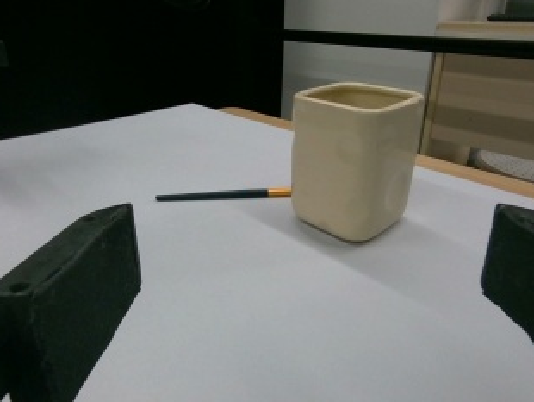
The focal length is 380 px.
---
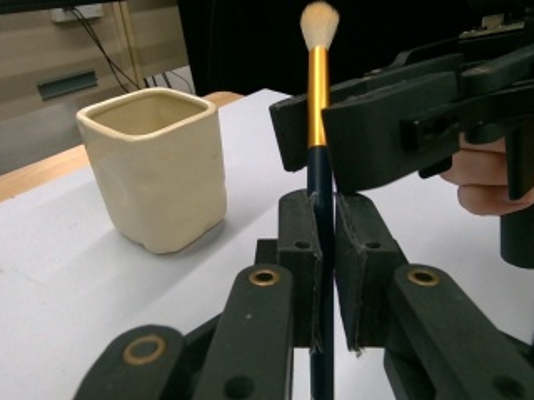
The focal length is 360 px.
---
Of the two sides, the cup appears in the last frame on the left.
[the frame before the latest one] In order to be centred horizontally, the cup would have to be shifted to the left.
